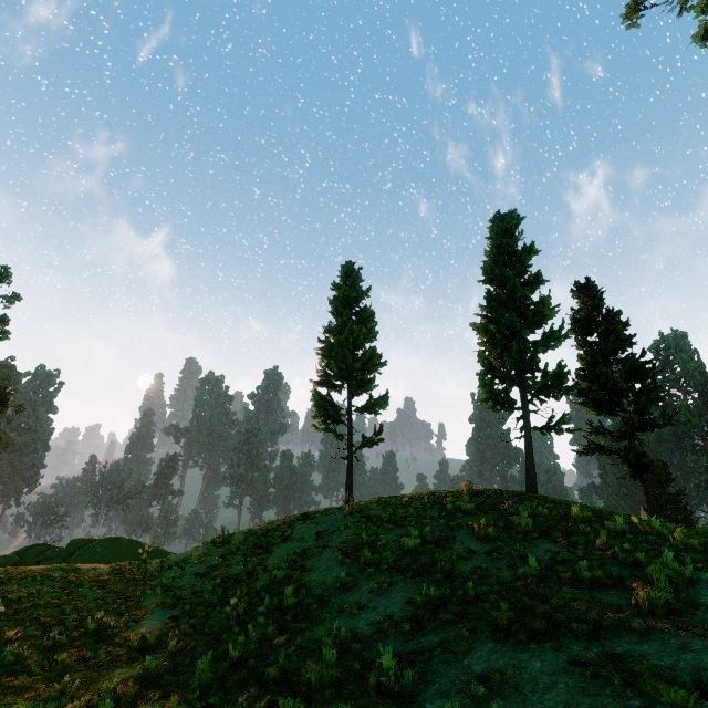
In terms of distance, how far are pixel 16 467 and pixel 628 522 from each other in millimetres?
110510

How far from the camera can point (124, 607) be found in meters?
11.6

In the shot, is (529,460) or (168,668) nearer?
(168,668)

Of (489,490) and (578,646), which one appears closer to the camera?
(578,646)

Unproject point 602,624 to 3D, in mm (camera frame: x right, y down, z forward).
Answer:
(3486, 3796, 4969)

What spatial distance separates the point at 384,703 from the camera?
4.40 metres

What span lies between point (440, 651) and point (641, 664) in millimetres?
2573

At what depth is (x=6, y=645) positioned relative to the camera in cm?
861

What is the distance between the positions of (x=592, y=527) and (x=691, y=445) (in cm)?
9204

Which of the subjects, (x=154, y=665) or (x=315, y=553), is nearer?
(x=154, y=665)

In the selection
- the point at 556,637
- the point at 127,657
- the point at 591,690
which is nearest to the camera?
the point at 591,690

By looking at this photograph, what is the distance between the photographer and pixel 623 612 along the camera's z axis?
17.8 feet

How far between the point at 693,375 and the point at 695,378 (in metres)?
0.85

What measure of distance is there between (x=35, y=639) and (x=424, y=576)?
32.9 ft

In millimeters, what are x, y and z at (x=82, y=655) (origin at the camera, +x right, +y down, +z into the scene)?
(-6503, 7218, 8477)

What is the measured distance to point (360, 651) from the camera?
6172mm

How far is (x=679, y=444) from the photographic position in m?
76.9

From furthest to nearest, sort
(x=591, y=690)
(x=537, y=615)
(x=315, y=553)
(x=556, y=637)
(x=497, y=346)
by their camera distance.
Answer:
(x=497, y=346)
(x=315, y=553)
(x=537, y=615)
(x=556, y=637)
(x=591, y=690)

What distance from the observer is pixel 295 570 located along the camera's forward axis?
11820 millimetres

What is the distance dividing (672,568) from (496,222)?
18971mm

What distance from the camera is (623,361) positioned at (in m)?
20.7

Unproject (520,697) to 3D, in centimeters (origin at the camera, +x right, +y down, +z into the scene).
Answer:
(184, 379, 391)

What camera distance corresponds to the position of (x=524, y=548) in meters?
9.44
